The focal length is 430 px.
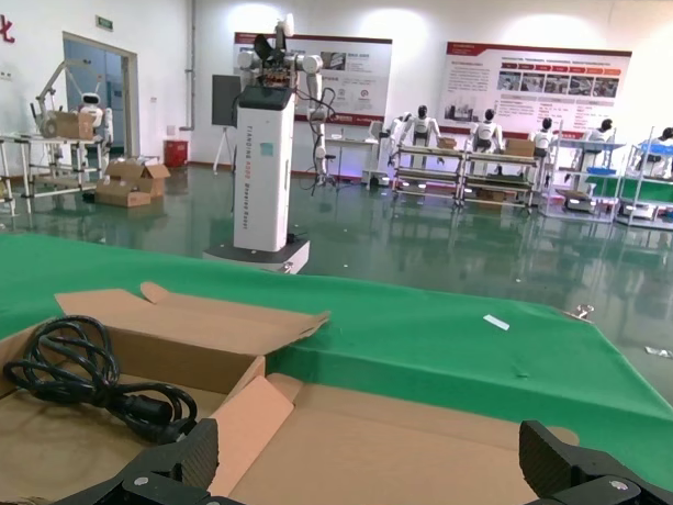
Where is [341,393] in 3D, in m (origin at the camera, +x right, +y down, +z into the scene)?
(0.006, 0.157, 0.477)

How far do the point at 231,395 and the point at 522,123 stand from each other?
21.985 feet

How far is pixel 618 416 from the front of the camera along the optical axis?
45.2 cm

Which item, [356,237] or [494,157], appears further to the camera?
[494,157]

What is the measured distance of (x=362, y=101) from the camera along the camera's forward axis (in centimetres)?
644.6

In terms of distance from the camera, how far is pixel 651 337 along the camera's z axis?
2522 millimetres

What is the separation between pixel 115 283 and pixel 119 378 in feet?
1.140

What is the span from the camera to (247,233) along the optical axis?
2653 mm

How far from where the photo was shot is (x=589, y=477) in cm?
11.5

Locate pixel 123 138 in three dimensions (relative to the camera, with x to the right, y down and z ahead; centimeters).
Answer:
(-310.9, -165.9, 622.7)

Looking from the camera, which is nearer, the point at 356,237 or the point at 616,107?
the point at 356,237

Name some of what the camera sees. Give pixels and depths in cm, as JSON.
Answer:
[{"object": "lid", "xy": [422, 436], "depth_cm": 40.8}]

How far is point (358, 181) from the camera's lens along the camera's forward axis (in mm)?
6612

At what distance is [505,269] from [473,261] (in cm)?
26.9

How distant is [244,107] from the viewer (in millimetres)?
2440

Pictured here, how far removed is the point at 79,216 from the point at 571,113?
6307 millimetres

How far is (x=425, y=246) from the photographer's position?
157.11 inches
